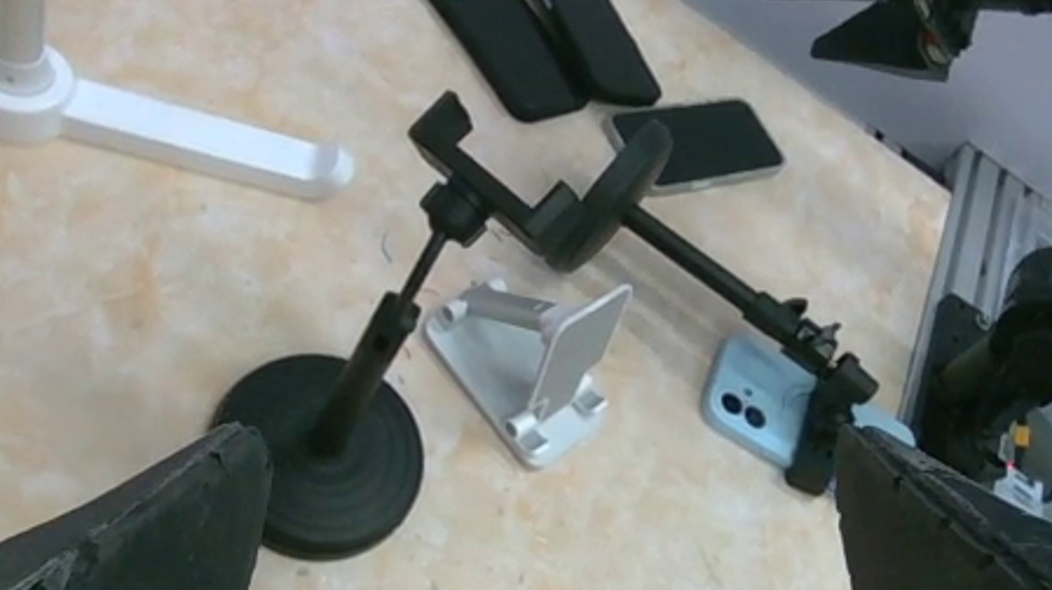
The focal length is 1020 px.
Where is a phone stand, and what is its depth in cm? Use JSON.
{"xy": [483, 324], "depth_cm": 60.9}
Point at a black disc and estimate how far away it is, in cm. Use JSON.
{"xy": [340, 497], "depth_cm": 51.0}
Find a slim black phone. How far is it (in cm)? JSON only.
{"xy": [593, 40], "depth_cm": 78.2}
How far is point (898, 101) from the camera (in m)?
0.959
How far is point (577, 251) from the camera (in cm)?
61.5
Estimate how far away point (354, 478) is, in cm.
51.7
